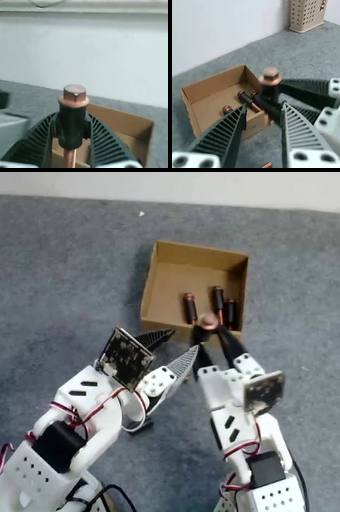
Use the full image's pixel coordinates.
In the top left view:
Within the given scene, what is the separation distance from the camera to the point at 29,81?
0.57 meters

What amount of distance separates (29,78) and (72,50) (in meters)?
0.20

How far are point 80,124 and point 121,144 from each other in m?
0.03

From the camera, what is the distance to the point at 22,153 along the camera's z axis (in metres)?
0.08

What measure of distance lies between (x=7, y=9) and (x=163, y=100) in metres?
0.51

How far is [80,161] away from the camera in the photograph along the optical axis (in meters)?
0.27

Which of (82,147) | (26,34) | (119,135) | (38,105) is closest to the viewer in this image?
(82,147)

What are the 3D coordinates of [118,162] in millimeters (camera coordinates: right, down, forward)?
(17, 37, 78)

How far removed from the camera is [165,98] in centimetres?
43.2

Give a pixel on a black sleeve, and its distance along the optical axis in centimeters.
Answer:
(71, 126), 11.0 centimeters

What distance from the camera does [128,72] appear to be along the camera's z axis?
44.2 centimetres

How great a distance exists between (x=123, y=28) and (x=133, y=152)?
0.944 feet

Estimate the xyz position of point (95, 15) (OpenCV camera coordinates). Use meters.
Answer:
(0.030, -0.178, 0.420)

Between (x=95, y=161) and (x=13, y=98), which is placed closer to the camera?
(x=95, y=161)

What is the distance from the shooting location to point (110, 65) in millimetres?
452

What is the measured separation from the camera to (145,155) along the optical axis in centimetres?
26.4

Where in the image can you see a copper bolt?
(74, 95)

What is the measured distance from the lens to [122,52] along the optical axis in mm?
430

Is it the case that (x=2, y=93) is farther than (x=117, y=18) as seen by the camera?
No
